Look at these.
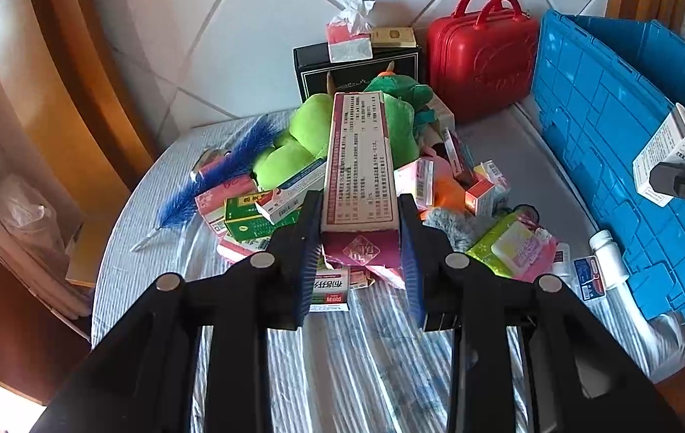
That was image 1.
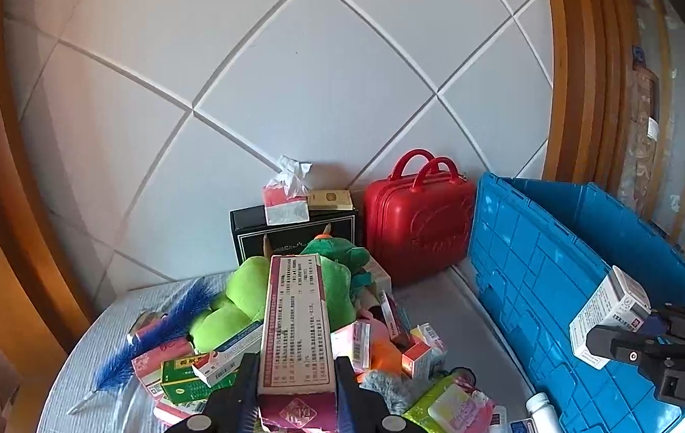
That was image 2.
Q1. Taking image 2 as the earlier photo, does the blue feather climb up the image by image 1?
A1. yes

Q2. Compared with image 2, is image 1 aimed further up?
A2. no

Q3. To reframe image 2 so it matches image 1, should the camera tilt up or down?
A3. down

